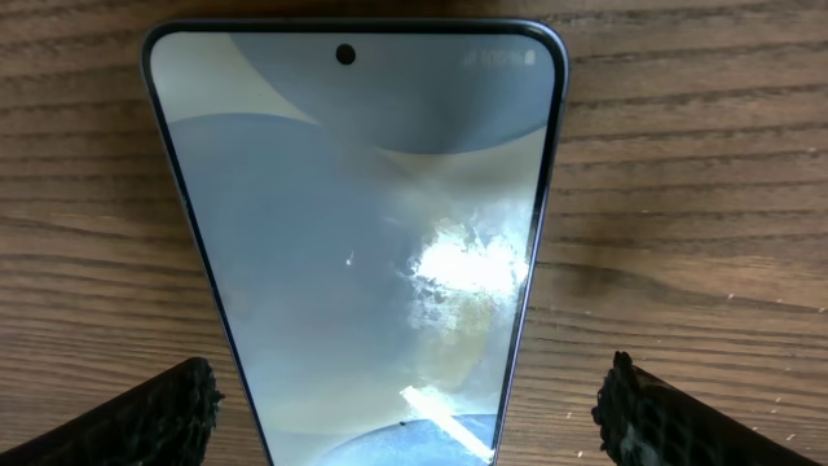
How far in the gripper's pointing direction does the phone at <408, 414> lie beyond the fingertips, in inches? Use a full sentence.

Projected onto the approach axis, the distance from the fingertips to the phone at <408, 414> comes to 0.6 inches.

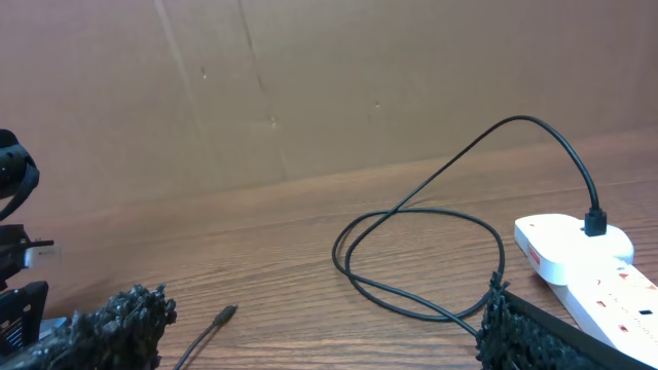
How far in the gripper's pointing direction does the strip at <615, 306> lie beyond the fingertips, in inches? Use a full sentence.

Projected onto the approach axis, the distance from the fingertips to the strip at <615, 306> comes to 4.6 inches.

